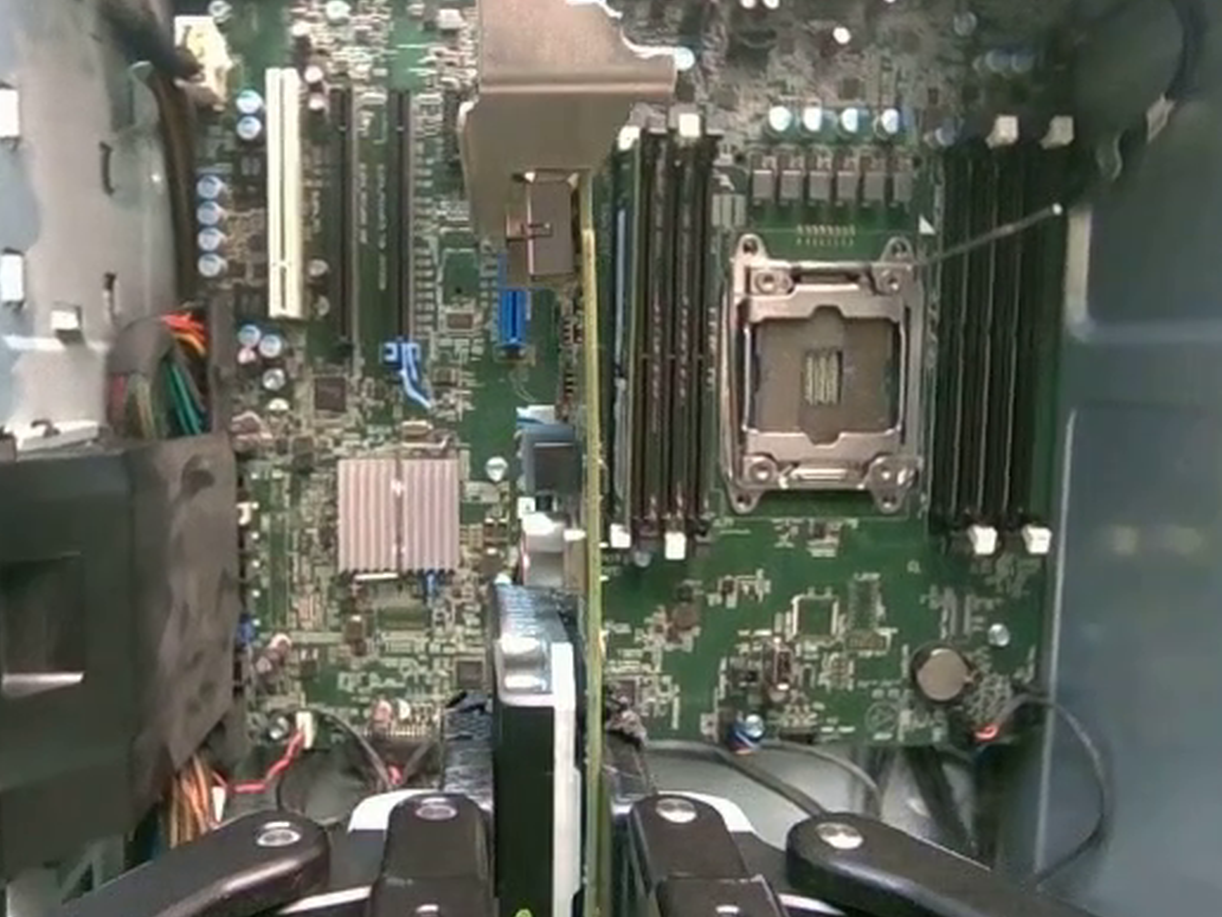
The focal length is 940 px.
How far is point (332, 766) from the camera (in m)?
0.36
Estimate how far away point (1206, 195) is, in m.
0.28
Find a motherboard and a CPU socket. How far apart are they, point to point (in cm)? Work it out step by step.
Motherboard: pixel (825, 396), depth: about 34.6 cm
CPU socket: pixel (825, 335), depth: about 34.4 cm
Difference in the image plane: about 2.3 cm
Depth difference = 34.6 - 34.4 = 0.2 cm
Distance = sqrt(difference in the image plane^2 + depth difference^2) = sqrt(2.3^2 + 0.2^2) = 2.3 cm
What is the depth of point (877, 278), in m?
0.34
